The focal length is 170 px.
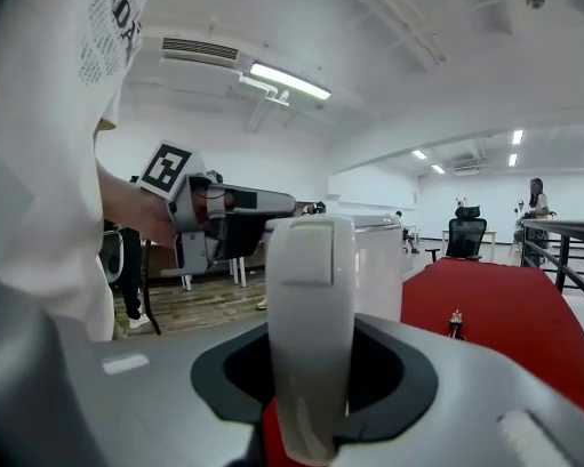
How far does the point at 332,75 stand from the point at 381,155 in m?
1.558

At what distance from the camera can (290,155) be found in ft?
11.212

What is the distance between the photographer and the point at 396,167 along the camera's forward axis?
4.880 m

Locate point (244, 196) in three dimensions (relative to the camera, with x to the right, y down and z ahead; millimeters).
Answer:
(-56, -42, 197)

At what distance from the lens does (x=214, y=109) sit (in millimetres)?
2638

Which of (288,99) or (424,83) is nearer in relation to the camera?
(424,83)

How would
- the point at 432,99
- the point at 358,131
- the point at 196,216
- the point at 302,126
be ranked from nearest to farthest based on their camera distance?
the point at 196,216, the point at 432,99, the point at 358,131, the point at 302,126

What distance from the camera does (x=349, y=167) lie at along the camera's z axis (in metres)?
3.247

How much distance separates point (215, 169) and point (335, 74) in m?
2.540

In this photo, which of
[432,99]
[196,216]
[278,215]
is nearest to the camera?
[196,216]

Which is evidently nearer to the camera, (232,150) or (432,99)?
(432,99)

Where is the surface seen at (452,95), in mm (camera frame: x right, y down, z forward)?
(2063, -1872, 1289)

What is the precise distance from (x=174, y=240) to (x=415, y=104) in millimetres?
3198

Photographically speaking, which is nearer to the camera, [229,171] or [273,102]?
[273,102]

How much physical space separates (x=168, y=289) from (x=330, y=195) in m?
3.672

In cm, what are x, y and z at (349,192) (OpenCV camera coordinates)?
(142.8, -104.5, 409.2)

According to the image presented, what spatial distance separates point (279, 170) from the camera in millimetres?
3354

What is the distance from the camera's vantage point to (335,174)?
369.1cm

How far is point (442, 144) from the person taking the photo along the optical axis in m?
1.694

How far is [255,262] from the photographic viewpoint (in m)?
3.231

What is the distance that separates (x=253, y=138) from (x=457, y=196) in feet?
20.219

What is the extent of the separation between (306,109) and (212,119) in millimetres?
1728

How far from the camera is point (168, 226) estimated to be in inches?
7.51
